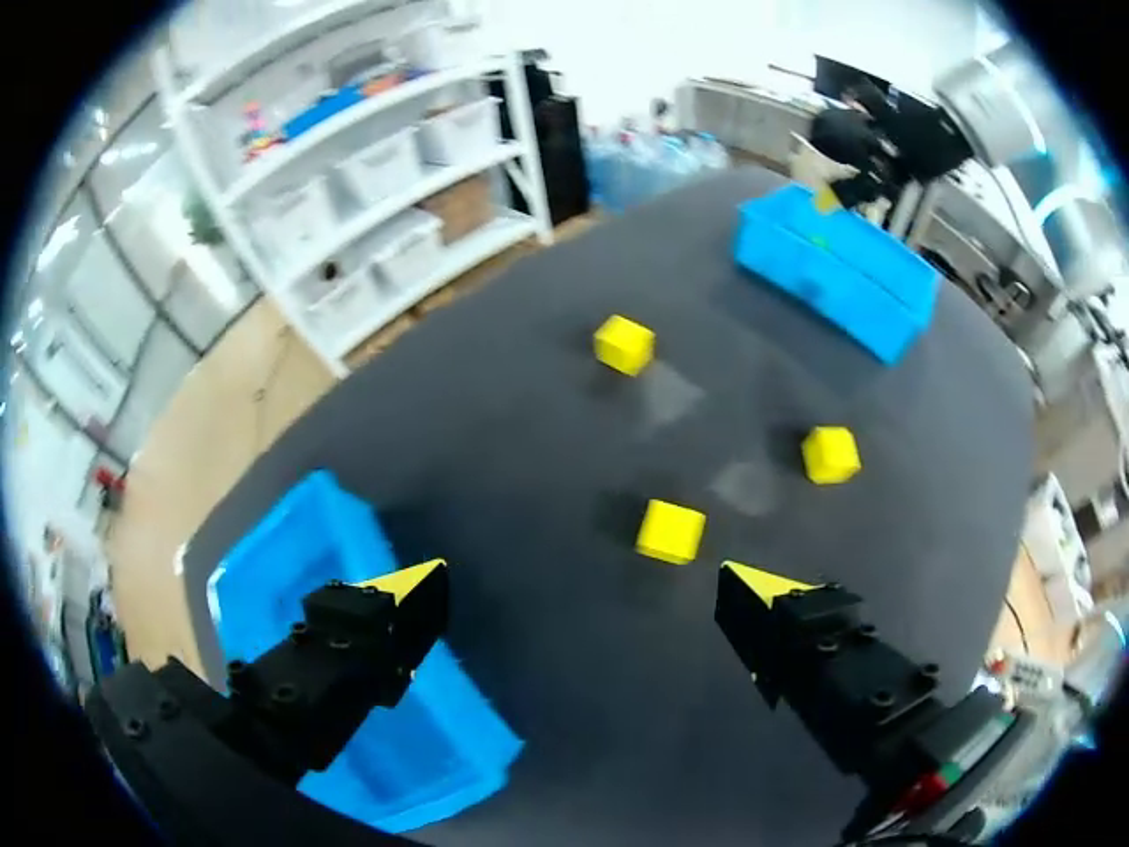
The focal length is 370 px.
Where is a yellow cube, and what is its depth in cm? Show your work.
Pixel: (672, 528)
Edge pixels: (662, 560), (679, 506)
Apparent span = sqrt((679 - 662)^2 + (560 - 506)^2) = 57 px
Real span ≈ 3.4 cm
Depth = focal length * real span / apparent span = 370 * 3.4 / 57 = 22.1 cm
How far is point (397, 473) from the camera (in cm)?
28.1
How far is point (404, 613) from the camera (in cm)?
7.5
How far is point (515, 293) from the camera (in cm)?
37.7
